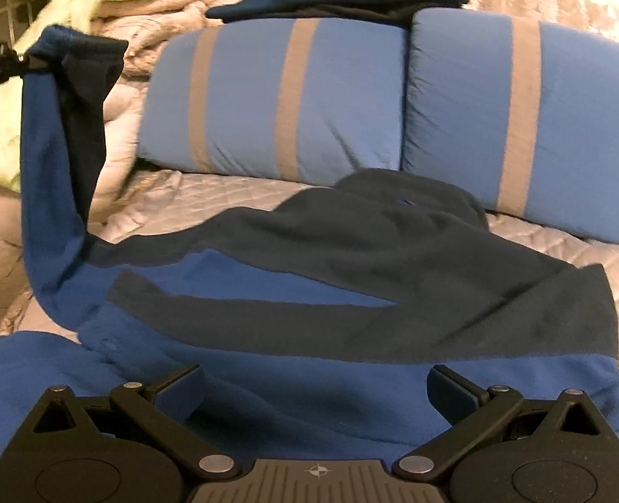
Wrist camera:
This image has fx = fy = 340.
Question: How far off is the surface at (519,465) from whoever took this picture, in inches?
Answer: 1.9 in

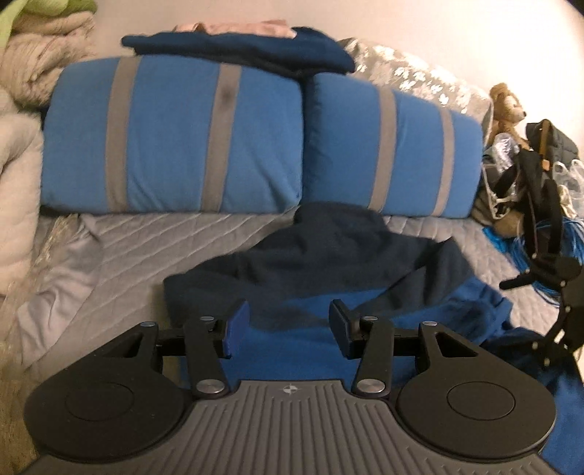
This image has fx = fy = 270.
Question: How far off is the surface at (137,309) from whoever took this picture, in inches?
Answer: 12.5 in

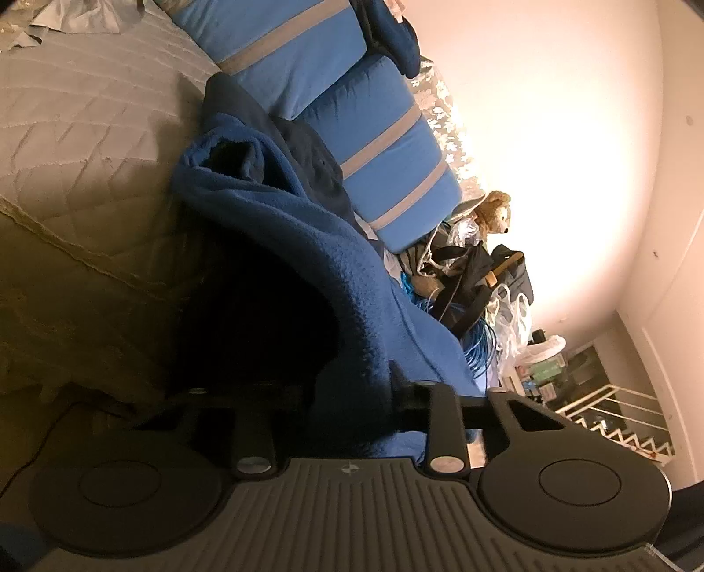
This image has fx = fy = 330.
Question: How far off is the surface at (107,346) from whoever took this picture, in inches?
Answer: 7.5 in

